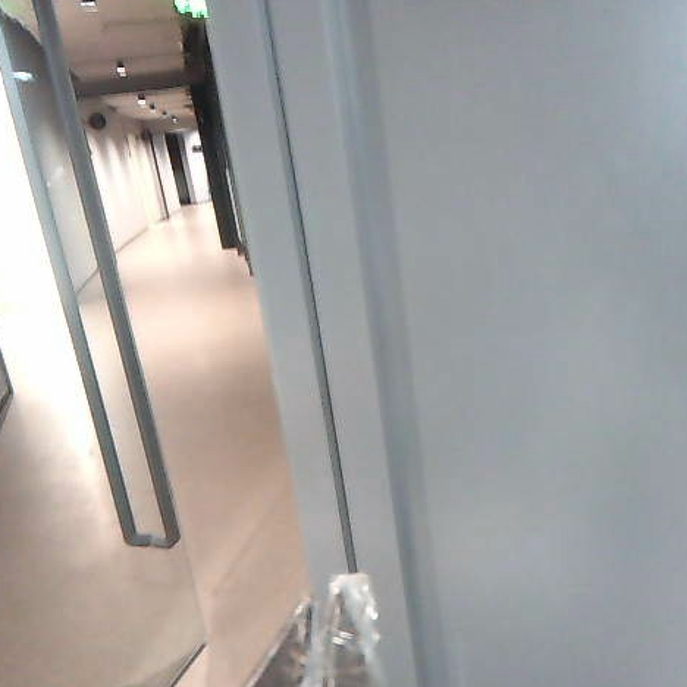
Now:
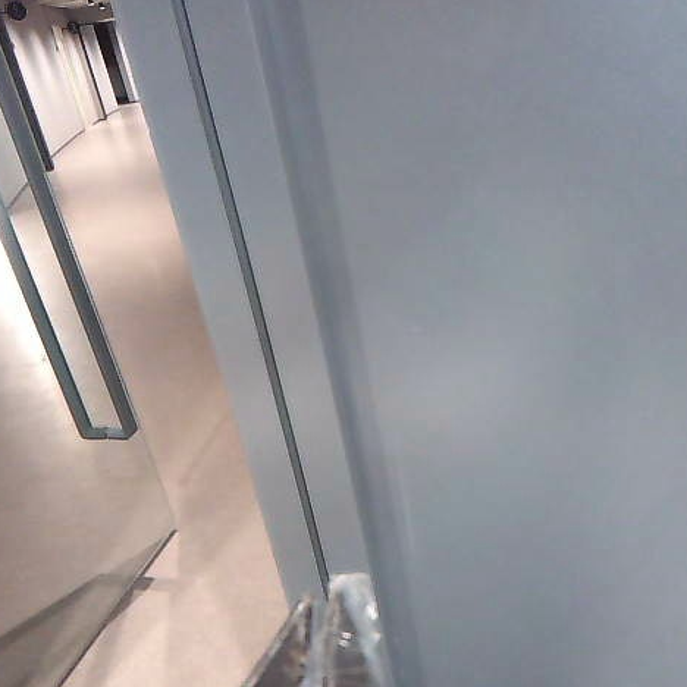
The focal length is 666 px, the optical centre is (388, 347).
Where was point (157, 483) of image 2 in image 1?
[191, 591]
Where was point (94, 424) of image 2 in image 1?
[138, 531]
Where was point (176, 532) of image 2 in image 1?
[206, 646]
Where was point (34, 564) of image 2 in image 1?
[64, 670]
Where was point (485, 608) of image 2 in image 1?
out of view
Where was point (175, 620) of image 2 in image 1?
out of view
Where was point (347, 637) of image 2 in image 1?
on the gripper
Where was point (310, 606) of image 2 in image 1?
on the gripper
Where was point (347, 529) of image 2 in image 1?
out of view
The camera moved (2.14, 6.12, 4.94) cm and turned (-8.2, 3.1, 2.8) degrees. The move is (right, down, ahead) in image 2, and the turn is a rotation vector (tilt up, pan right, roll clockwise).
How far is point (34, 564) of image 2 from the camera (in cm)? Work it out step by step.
Same point in image 1: (64, 670)
Lens distortion: small
Corrected for the turn = (64, 670) rotated by (8.2, -3.1, -2.8) degrees = (52, 581)
Shift in x = 52 − 34 = 18 px
Pixels from centre = 52 − 388 = -336 px
Depth = (focal length × move right − pixels from centre × move ahead) ÷ shift = (666 × 2.14 − (-336) × 4.94) ÷ 18 = (1425.24 − (-1659.84)) ÷ 18 = 3085.08 ÷ 18 = 171.4 cm
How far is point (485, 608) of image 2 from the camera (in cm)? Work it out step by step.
Same point in image 1: out of view, so can't triangulate
Depth ≈ 32.5 cm
